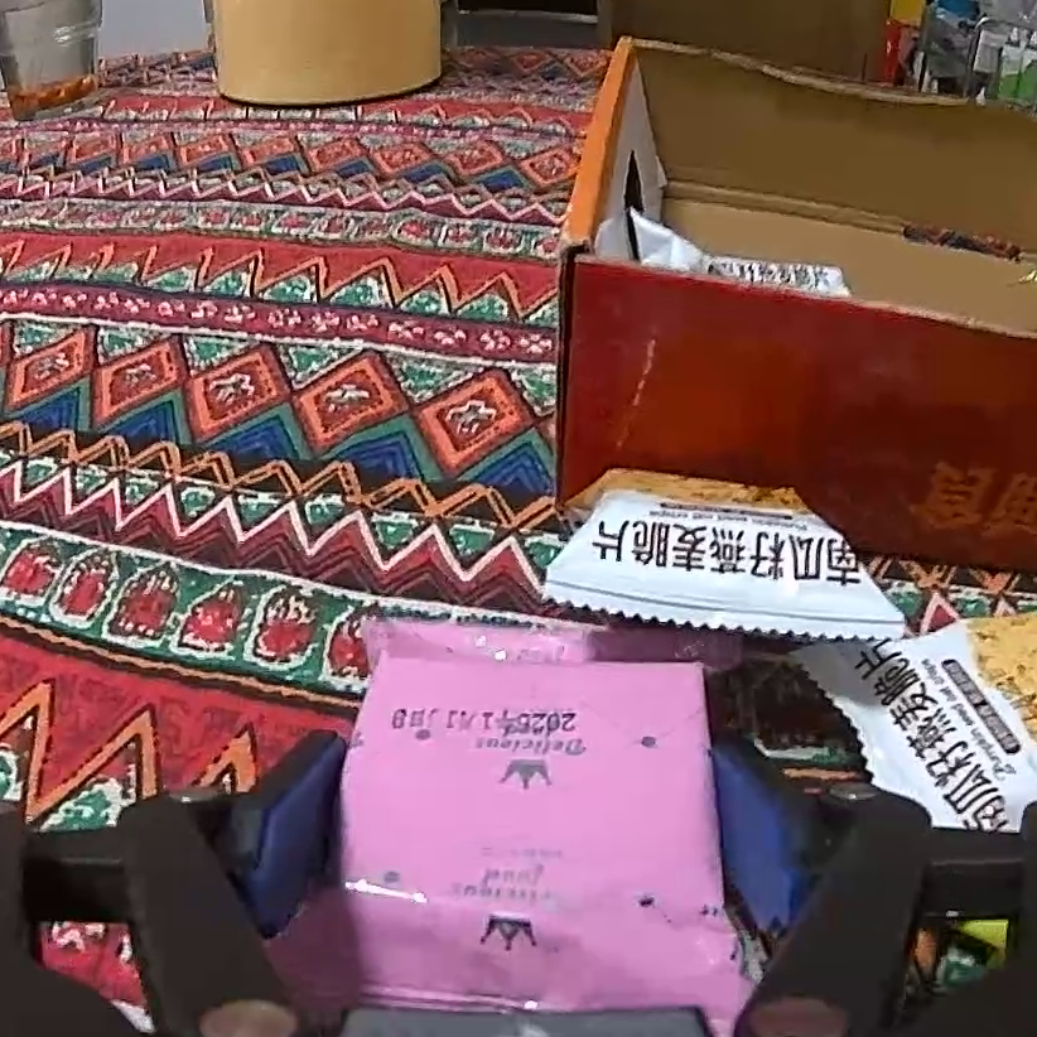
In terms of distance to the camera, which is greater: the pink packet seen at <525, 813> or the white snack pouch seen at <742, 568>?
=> Farther: the white snack pouch
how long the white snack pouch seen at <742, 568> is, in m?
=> I'd guess 0.057 m.
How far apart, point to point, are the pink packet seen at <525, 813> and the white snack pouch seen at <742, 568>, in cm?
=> My estimate is 6.1 cm.
